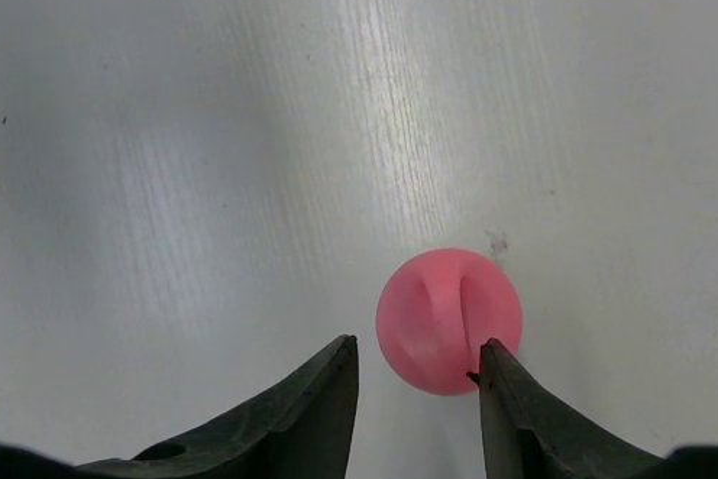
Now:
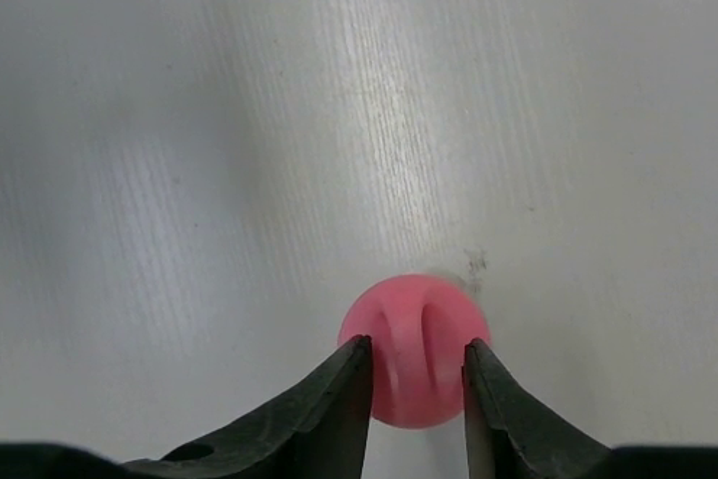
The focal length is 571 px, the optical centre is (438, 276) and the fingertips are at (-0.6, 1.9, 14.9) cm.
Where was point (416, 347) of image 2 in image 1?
[455, 315]
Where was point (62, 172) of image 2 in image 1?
[93, 153]
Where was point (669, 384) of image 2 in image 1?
[684, 366]
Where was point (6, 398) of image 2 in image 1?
[36, 373]
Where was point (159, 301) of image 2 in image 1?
[189, 280]
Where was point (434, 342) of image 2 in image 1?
[470, 313]
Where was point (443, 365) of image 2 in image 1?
[476, 338]
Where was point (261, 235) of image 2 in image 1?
[288, 216]
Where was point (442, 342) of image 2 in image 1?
[476, 314]
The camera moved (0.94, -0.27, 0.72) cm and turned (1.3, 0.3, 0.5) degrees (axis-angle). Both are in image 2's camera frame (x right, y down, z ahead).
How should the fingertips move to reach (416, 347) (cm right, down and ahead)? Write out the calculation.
In image 1: (455, 315)
Lens distortion: small
With the camera's turn undone = (455, 315) rotated by (-1.3, -0.3, -0.5) degrees = (452, 328)
Disparity in x = 452 - 416 = 36 px
Pixels from centre = 452 - 438 = 14 px
Depth = (focal length · move right - pixels from centre · move ahead) / disparity = (571 · 0.94 - 14 · 0.72) / 36 = (536.74 - 10.08) / 36 = 526.66 / 36 = 14.6 cm
Right of the camera = (x - centre x) · depth / focal length = (416 - 438) · 14.6 / 571 = -0.6 cm
Down from the camera = (y - centre y) · depth / focal length = (347 - 276) · 14.6 / 571 = 1.8 cm
From the fingertips = (right, down, depth) - fingertips = (-0.6, 1.8, 14.6) - (-0.6, 1.9, 14.9) = (0.0, -0.1, -0.3) cm
Between the fingers? yes
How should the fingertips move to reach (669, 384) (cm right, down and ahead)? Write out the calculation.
In image 1: (684, 366)
Lens distortion: small
With the camera's turn undone = (684, 366) rotated by (-1.3, -0.3, -0.5) degrees = (682, 377)
Disparity in x = 682 - 669 = 13 px
Pixels from centre = 682 - 438 = 244 px
Depth = (focal length · move right - pixels from centre · move ahead) / disparity = (571 · 0.94 - 244 · 0.72) / 13 = (536.74 - 175.68) / 13 = 361.06 / 13 = 27.8 cm
Right of the camera ≈ 11.4 cm
Down from the camera ≈ 5.3 cm
From the fingertips = (right, down, depth) - fingertips = (11.4, 5.3, 27.8) - (-0.6, 1.9, 14.9) = (12.0, 3.4, 12.9) cm
Between the fingers? no
